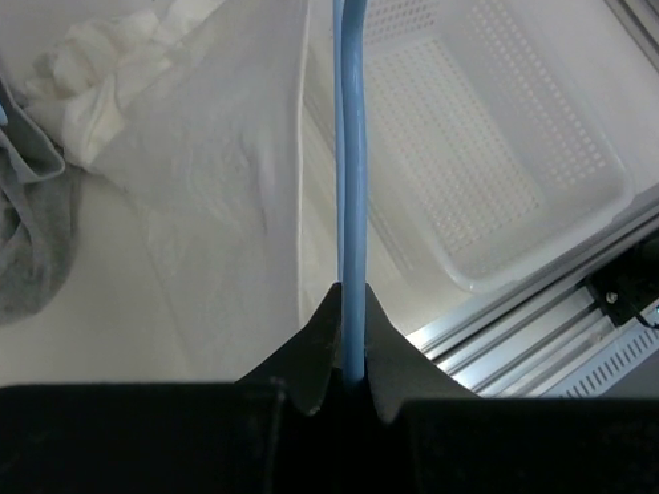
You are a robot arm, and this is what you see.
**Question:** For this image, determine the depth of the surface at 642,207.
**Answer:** About 67.9 centimeters from the camera.

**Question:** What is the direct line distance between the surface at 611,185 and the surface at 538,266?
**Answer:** Roughly 15.2 centimeters in a straight line.

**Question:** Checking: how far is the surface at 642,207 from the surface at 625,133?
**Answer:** Around 11.0 centimeters.

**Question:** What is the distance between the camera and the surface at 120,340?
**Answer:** Approximately 49.0 centimeters.

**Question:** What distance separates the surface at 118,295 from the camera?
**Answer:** 50.0 centimeters or so.

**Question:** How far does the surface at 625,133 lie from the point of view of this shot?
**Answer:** About 70.5 centimeters from the camera.

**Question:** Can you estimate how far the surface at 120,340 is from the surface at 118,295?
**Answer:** Around 4.2 centimeters.

